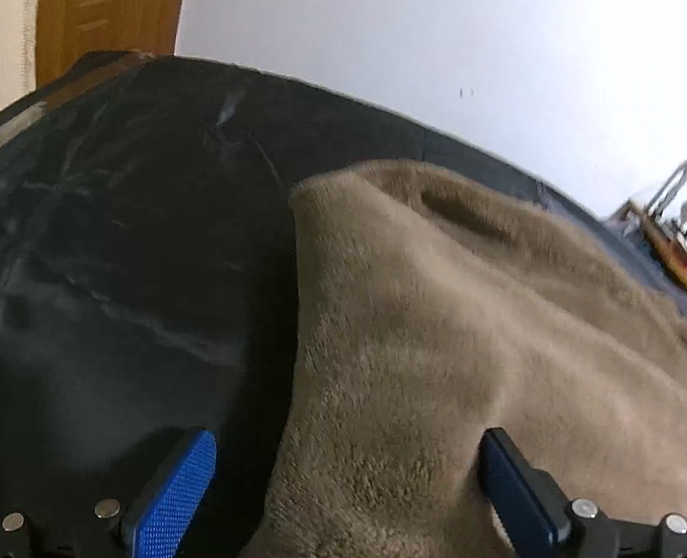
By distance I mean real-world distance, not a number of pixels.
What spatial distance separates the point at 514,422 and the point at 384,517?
0.06 meters

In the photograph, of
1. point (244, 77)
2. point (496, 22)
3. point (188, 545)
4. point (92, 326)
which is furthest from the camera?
point (496, 22)

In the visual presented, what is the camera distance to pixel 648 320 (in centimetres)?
23.3

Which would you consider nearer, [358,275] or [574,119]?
[358,275]

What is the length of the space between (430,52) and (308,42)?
49.1 cm

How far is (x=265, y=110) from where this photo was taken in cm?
30.3

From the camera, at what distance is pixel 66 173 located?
0.18 meters

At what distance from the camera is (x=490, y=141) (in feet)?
4.84

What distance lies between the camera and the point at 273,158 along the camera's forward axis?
0.25m

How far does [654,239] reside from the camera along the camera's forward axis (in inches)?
52.12

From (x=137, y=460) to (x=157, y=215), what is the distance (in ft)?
0.42

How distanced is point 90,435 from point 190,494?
0.05 meters

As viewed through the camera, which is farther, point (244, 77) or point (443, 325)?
point (244, 77)

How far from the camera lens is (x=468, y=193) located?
0.22m

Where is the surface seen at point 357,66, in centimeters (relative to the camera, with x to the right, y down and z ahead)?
(5.4, -88.9, 135.5)

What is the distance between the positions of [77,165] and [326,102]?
0.825 feet

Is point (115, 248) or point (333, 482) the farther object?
point (115, 248)

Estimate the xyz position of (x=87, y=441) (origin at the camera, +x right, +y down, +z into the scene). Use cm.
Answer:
(-9.0, 5.4, 9.6)

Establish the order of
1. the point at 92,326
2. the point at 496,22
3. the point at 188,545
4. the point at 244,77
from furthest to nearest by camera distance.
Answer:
the point at 496,22 → the point at 244,77 → the point at 92,326 → the point at 188,545

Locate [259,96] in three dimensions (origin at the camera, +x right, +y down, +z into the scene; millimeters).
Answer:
(-81, -181, 325)

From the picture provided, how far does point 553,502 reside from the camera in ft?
0.21

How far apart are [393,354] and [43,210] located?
0.675ft

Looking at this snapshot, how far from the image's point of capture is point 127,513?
5.9 cm
